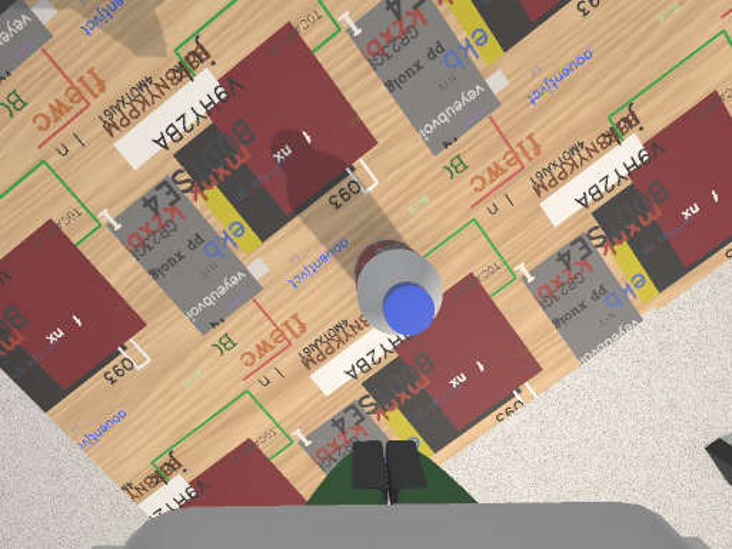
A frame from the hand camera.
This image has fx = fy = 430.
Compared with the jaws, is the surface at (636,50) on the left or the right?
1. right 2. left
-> 1
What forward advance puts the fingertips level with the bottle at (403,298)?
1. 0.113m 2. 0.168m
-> 1
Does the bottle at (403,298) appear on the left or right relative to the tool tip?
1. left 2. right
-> 2
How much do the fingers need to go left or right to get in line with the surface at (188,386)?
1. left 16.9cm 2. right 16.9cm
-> 1
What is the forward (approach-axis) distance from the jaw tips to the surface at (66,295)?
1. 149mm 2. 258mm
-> 2
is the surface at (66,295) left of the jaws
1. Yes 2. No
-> 1
